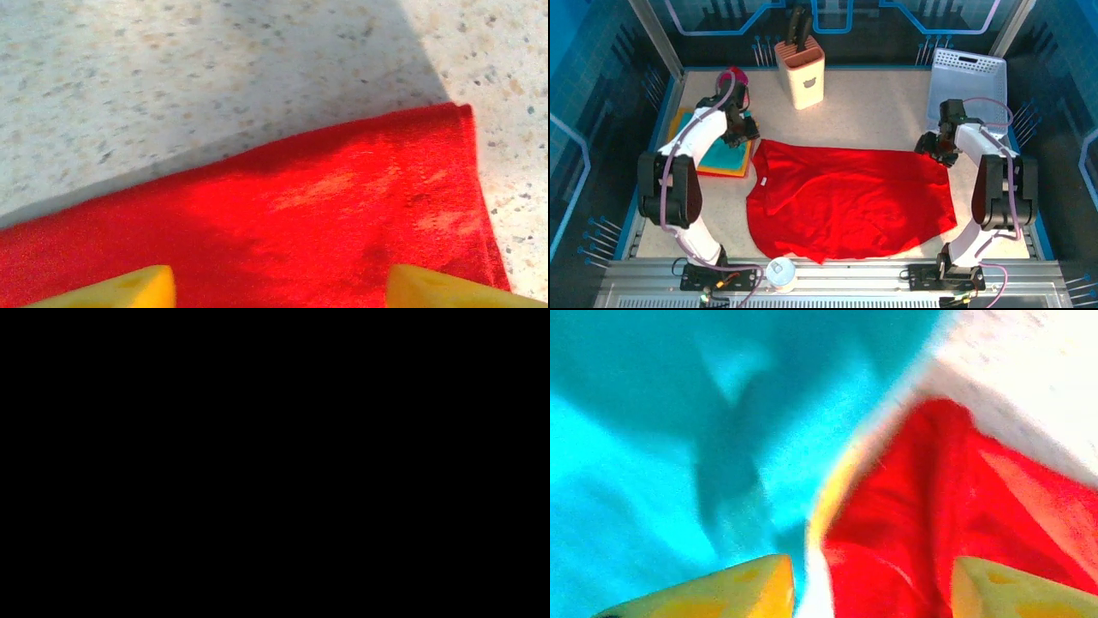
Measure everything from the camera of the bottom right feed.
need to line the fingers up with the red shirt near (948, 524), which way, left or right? Right.
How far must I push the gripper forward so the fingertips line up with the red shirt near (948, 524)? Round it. Roughly 0.06 meters.
